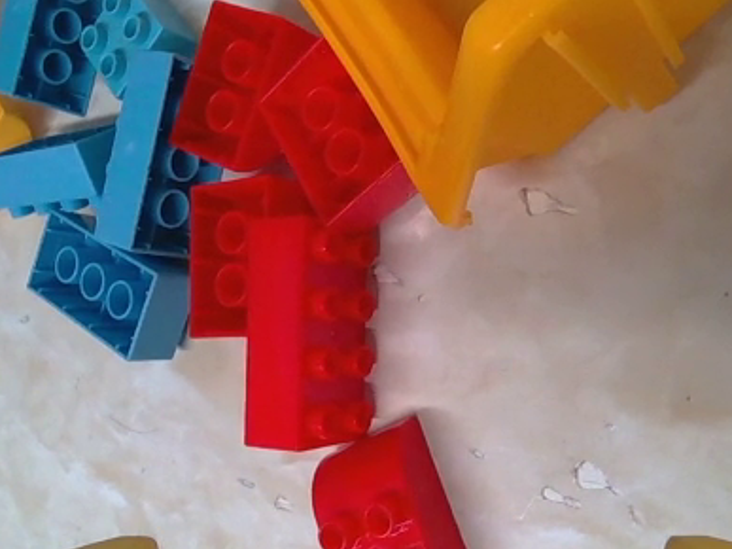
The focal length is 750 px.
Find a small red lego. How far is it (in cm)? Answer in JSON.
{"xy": [333, 141], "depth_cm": 20.9}
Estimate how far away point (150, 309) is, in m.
0.241
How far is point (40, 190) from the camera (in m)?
0.260
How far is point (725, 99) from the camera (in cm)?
17.7
